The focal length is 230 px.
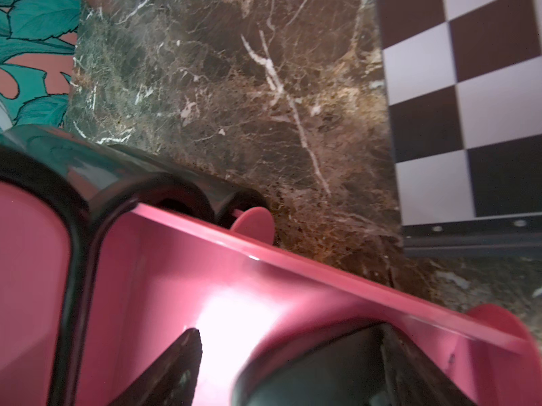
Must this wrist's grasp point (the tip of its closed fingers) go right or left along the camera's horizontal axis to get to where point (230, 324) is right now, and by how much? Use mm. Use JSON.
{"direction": "left", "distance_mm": 30}

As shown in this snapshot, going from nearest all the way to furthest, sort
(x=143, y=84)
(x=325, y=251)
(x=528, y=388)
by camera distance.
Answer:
(x=528, y=388)
(x=325, y=251)
(x=143, y=84)

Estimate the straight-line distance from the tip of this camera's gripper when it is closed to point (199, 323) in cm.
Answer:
6.5

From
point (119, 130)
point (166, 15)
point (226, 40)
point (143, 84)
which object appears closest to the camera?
point (226, 40)

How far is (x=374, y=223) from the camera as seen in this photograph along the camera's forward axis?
0.14m

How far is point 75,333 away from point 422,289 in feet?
0.56

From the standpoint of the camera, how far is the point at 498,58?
8.6 cm

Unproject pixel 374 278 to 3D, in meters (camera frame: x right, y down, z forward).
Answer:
(0.068, 0.046, 0.142)

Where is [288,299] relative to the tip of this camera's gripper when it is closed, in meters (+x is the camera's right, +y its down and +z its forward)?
(0.001, -0.007, 0.020)

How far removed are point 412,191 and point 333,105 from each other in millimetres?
91

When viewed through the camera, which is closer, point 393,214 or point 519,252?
point 519,252

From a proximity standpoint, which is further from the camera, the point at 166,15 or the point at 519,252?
the point at 166,15

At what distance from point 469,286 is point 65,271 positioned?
184mm

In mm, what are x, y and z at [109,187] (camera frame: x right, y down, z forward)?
(-65, -6, 99)

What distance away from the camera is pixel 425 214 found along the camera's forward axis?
0.322 feet

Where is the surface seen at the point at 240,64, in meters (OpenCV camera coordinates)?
(-0.028, -0.122, 0.222)

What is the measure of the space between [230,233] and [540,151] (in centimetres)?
12.3

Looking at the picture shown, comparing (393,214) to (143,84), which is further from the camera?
(143,84)

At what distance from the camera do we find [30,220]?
7.7 centimetres

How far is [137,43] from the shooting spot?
34.2cm

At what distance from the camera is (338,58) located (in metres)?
0.17

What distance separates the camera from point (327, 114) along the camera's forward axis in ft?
0.55

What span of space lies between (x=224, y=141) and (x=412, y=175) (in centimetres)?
17.4

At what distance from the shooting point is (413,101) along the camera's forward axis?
10.3 cm

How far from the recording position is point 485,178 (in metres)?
0.09

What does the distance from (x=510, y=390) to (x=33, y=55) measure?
746 mm

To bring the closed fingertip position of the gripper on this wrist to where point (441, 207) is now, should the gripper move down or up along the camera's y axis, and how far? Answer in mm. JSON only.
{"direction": "up", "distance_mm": 51}
